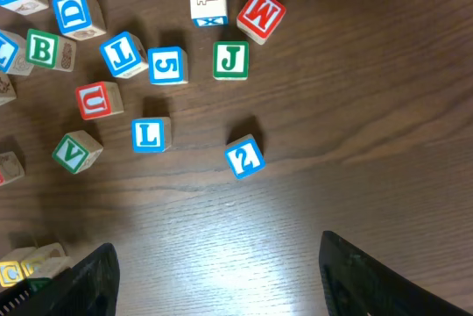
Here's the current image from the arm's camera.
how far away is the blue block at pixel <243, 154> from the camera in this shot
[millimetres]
Around 257 millimetres.

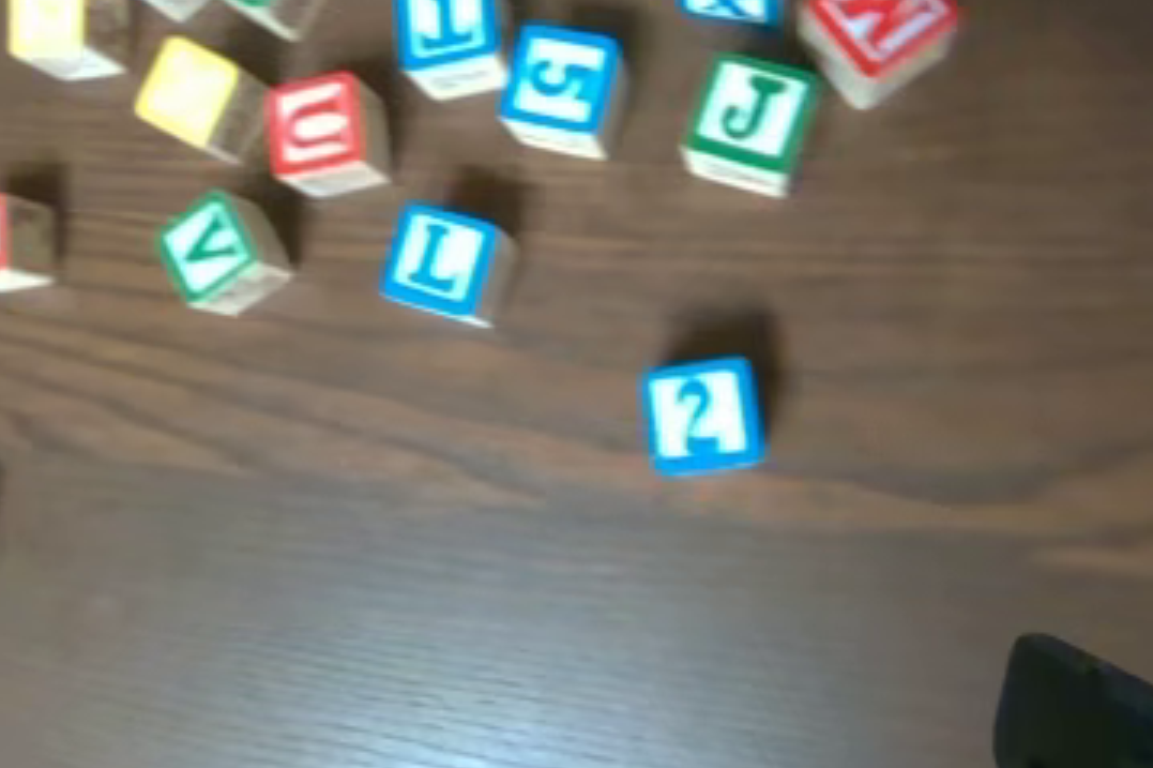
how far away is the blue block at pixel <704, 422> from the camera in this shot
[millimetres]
Around 293 millimetres.

